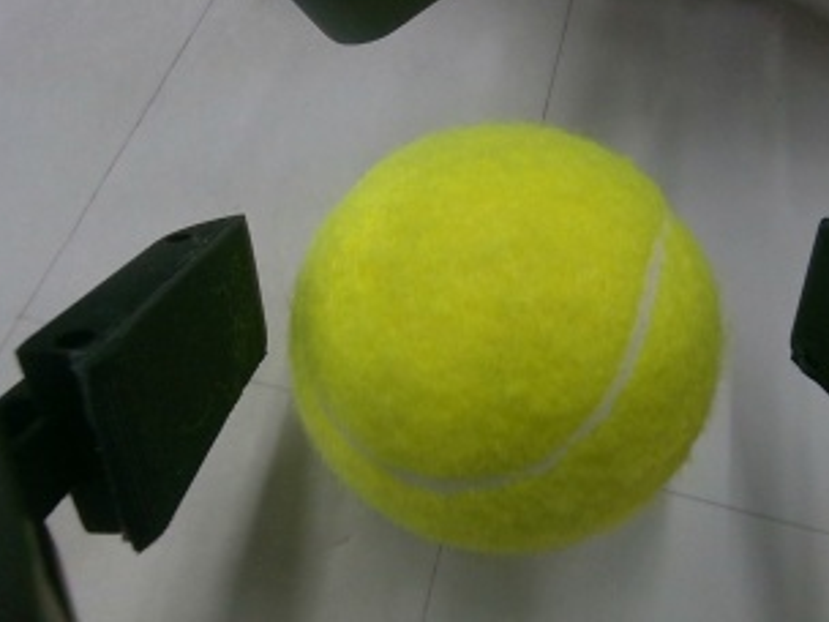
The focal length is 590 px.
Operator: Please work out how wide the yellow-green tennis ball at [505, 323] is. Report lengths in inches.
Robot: 2.4 in
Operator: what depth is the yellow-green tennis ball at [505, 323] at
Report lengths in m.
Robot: 0.068 m
